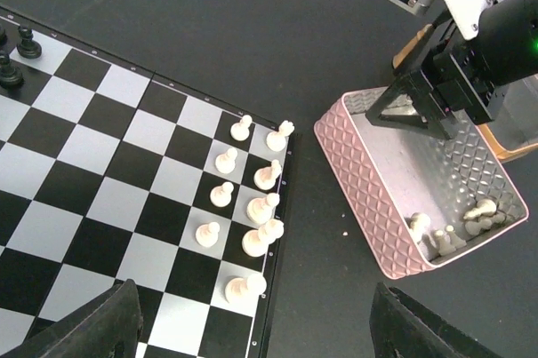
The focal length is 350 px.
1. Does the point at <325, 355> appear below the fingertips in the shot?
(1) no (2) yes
(2)
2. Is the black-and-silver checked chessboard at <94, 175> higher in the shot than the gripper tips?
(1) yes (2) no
(1)
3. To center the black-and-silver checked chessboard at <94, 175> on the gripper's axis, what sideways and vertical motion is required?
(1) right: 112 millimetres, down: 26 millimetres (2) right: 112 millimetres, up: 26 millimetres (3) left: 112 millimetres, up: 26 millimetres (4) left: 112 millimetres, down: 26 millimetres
(4)
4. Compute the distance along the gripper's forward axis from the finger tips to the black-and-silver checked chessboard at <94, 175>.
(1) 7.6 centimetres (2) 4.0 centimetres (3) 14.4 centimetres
(3)
